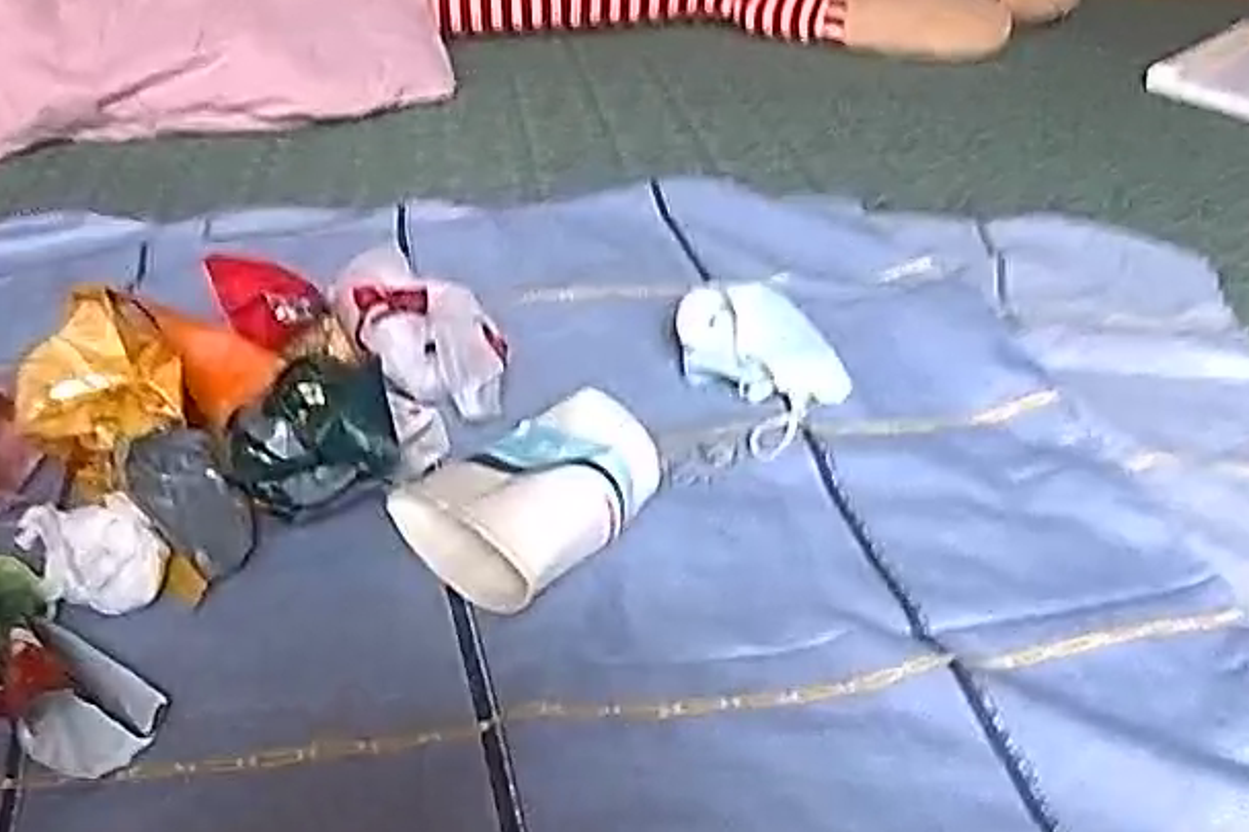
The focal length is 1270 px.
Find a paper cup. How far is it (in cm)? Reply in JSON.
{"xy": [547, 492], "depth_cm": 46.2}
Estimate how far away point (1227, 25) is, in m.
1.241
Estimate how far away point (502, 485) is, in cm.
47.0
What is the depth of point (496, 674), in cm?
43.9
